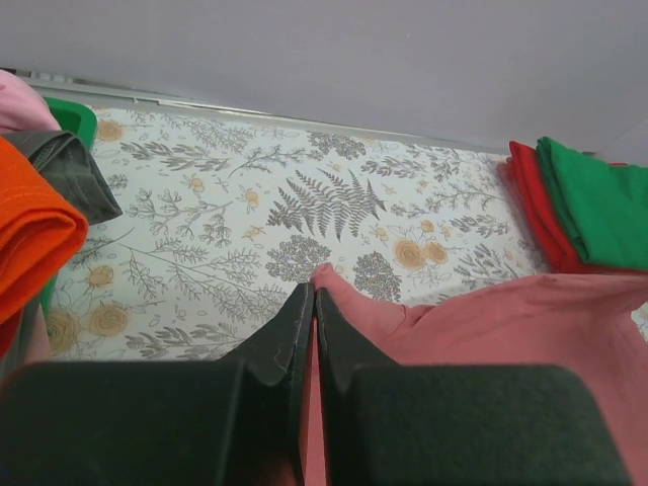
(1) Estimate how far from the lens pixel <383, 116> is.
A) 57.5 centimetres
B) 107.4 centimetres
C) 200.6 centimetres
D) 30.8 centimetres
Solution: A)
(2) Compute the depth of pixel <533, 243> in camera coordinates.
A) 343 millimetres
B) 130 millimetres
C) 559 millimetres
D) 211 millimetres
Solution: C)
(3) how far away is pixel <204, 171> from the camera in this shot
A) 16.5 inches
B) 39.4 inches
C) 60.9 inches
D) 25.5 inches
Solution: A)
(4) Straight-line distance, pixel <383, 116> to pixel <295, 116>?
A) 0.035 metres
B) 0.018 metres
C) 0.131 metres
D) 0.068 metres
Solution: C)
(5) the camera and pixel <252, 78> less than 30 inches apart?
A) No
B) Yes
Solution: B)
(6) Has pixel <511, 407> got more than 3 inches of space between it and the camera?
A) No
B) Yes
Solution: A)
